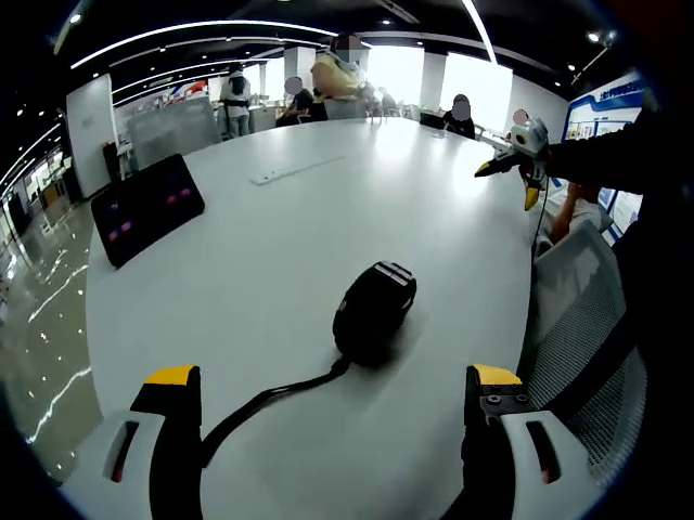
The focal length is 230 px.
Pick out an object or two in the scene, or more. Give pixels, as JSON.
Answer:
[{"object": "grey mesh chair", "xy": [586, 326]}]

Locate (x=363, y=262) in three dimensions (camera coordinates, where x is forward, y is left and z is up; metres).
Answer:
(0.329, -0.032, 0.003)

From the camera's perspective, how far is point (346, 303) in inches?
7.04

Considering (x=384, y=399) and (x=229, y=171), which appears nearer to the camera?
(x=384, y=399)

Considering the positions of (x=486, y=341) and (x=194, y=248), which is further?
(x=194, y=248)

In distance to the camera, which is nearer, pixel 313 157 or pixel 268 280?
pixel 268 280

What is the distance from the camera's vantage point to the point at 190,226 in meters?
0.374

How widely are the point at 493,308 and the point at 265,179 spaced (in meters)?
0.560

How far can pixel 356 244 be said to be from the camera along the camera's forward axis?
35.7cm

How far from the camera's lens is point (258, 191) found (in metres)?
0.480

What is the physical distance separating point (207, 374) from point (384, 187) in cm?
50.8

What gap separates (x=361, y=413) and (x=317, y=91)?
5.964 ft

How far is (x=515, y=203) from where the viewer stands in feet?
1.904

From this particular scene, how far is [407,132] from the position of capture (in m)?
1.200

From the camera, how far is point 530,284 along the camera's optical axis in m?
0.313

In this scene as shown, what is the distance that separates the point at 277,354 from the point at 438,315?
0.653 feet

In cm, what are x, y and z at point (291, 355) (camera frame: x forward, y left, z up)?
(22.0, 5.2, -9.4)

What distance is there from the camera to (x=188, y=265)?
0.985ft
